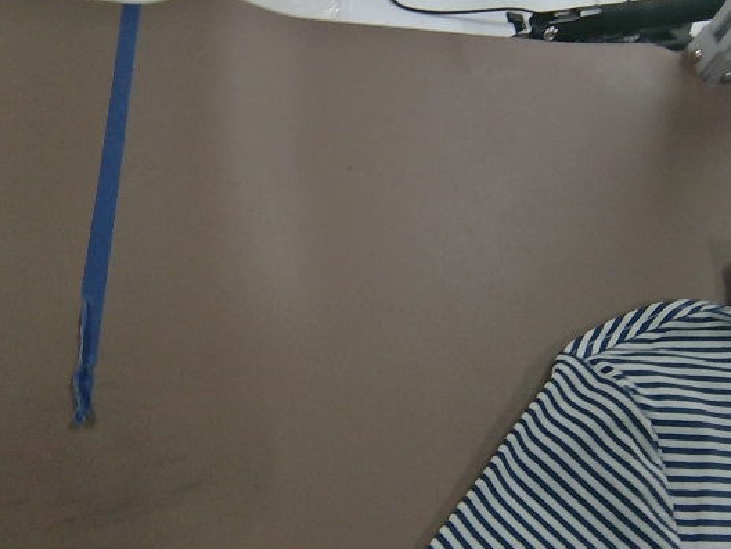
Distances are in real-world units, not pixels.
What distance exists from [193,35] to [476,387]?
0.739 ft

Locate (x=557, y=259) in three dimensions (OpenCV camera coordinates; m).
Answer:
(0.090, -0.007, 0.300)

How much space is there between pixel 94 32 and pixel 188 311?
0.166m

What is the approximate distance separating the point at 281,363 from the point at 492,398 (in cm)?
8.8

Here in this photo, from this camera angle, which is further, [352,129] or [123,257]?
[352,129]

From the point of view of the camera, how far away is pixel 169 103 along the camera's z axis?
0.311 m

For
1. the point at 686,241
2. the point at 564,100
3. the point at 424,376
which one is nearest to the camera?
the point at 424,376

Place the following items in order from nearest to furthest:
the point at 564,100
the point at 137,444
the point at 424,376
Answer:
the point at 137,444, the point at 424,376, the point at 564,100

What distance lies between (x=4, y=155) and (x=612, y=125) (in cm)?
30.5

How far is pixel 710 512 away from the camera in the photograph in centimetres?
26.5

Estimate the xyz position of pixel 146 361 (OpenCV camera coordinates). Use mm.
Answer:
(-86, 34, 253)

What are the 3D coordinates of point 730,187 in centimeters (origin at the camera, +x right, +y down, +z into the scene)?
(19.9, -4.7, 34.8)

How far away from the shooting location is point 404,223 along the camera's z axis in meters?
0.294

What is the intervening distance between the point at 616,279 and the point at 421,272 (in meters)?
0.096

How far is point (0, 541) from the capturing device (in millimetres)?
217

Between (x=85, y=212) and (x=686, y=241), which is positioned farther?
(x=686, y=241)

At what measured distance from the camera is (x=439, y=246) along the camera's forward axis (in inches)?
11.48

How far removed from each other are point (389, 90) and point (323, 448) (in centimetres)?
18.2

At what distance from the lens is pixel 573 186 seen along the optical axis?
0.323 meters

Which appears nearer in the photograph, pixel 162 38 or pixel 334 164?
pixel 334 164

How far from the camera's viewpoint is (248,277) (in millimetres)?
273

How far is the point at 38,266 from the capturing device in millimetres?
266

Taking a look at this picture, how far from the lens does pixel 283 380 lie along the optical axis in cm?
25.6
